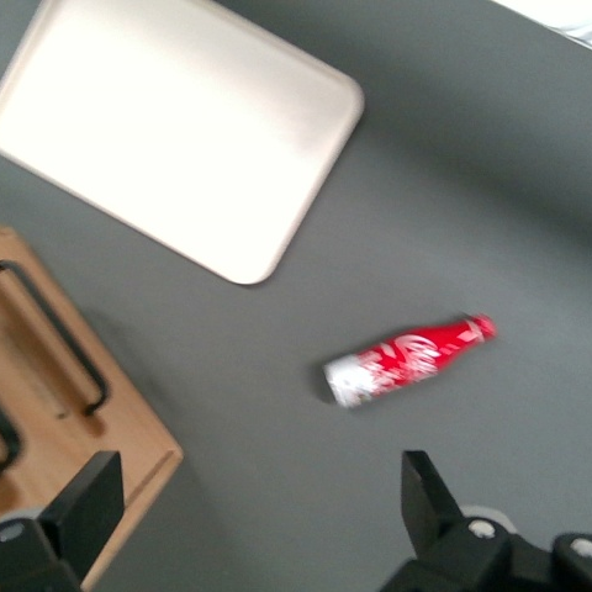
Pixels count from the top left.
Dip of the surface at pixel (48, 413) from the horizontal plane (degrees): 89
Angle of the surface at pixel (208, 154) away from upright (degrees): 90
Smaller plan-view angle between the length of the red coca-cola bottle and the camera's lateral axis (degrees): 21
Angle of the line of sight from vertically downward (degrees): 2
